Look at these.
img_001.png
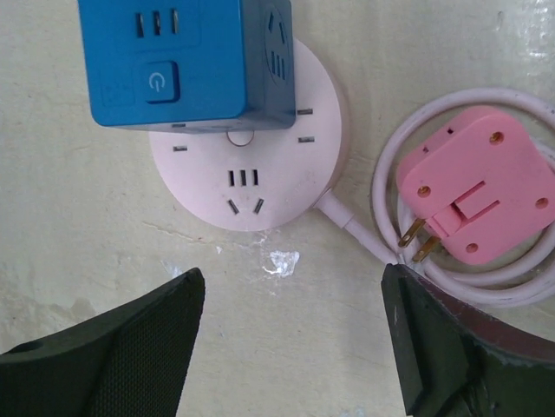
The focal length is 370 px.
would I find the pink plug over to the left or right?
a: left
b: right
b: right
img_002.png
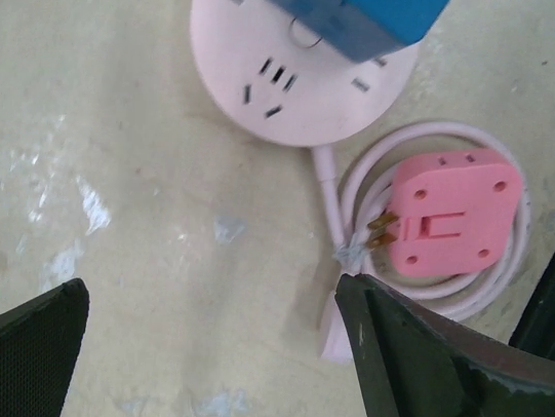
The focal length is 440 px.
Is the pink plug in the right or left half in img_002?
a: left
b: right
b: right
